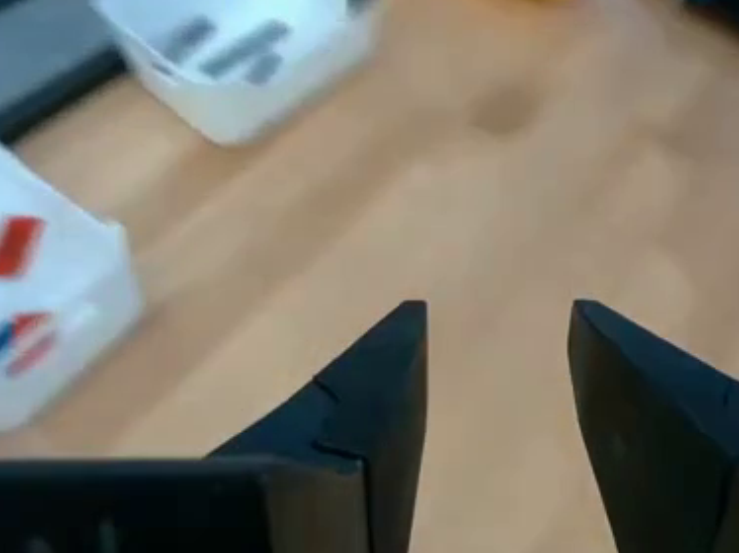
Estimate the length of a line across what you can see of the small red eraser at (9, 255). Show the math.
Actual span ≈ 4.7 cm
Edge pixels: (0, 277), (27, 216)
Span in the image = √((27 - 0)² + (277 - 216)²) = 67 px
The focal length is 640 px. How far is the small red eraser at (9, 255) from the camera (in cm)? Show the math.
Distance = focal length · actual span / span in the image = 640 · 4.7 / 67 = 44.9 cm
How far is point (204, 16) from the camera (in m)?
0.573
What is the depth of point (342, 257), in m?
0.473
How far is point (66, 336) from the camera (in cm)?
37.3
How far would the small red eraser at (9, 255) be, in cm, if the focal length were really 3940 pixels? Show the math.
Distance = focal length · actual span / span in the image = 3940 · 4.7 / 67 = 276.4 cm
